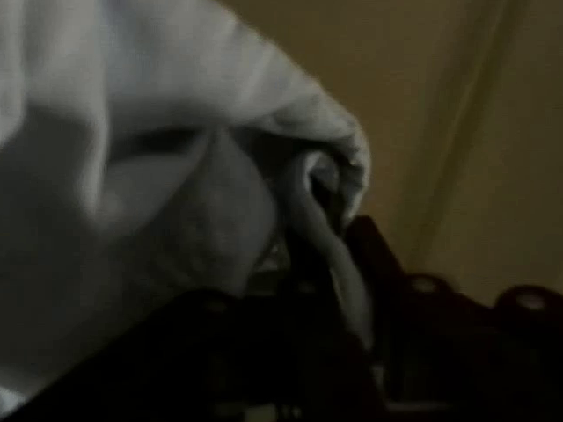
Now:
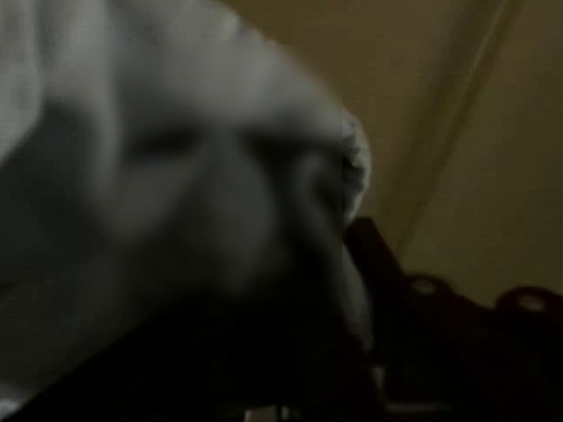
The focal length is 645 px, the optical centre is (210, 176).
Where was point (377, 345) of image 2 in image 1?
on the gripper
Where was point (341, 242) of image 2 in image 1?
on the gripper
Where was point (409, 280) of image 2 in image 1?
on the gripper
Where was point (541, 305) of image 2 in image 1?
on the gripper
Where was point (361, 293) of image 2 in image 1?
on the gripper
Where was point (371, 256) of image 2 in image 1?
on the gripper
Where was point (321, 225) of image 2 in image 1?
on the gripper
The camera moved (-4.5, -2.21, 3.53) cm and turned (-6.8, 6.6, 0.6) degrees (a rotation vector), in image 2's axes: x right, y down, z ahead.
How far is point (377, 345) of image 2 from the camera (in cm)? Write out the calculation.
In image 1: it moves with the camera, so can't triangulate
Depth ≈ 13.0 cm
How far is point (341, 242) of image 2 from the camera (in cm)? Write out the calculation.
In image 1: it moves with the camera, so can't triangulate
Depth ≈ 15.4 cm
